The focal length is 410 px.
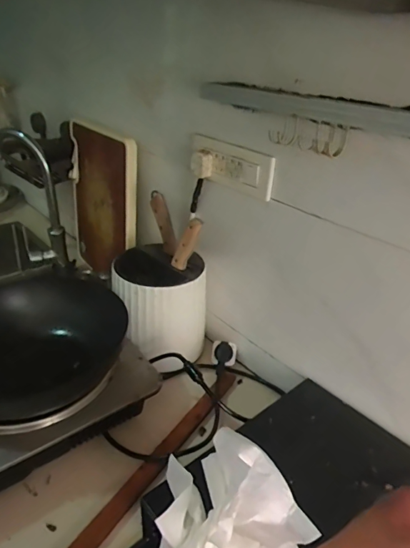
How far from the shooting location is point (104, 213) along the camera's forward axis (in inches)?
40.64

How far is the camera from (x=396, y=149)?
499 millimetres

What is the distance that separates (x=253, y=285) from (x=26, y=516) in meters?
0.51

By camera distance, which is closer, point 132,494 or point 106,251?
point 132,494

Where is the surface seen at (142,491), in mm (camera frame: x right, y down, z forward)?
(-90, 314, 598)

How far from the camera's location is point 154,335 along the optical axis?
784 millimetres

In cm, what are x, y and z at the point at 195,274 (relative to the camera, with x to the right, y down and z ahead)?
(-1.8, 0.1, 78.5)

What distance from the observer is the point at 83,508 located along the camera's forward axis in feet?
1.95

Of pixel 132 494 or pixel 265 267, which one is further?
pixel 265 267

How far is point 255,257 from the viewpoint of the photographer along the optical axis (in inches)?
30.11

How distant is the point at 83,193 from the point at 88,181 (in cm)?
3.8

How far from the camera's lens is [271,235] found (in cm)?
71.7

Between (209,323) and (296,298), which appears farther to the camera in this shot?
(209,323)

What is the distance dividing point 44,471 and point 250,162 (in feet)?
1.90

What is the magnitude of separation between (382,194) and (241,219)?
0.28 m

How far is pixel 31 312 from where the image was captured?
29.73 inches

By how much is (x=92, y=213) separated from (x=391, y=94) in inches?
30.47

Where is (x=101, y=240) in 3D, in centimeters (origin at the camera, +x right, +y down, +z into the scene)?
(-27.4, -8.7, 109.2)

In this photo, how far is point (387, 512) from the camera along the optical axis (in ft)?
0.77

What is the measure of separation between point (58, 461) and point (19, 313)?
26.5cm

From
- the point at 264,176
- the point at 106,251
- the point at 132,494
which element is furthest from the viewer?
the point at 106,251

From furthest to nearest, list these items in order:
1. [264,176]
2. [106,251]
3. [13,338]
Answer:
[106,251], [13,338], [264,176]

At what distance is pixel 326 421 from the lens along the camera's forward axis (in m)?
0.64
